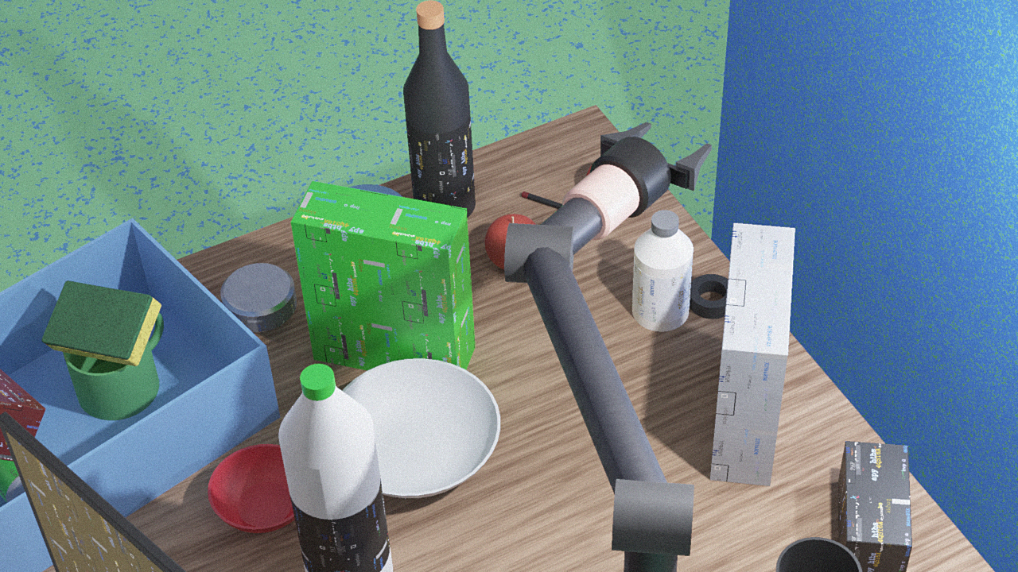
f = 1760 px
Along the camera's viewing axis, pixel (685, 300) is 1.99 m out.
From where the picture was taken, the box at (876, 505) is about 1.75 m away.
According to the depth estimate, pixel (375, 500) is 1.67 m from the camera.
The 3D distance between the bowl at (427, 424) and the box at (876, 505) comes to 0.49 m.
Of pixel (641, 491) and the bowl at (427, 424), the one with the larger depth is the bowl at (427, 424).
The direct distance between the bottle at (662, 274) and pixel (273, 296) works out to 0.45 m.
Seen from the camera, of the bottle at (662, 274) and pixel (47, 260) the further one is pixel (47, 260).
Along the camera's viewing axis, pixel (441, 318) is 1.87 m out.
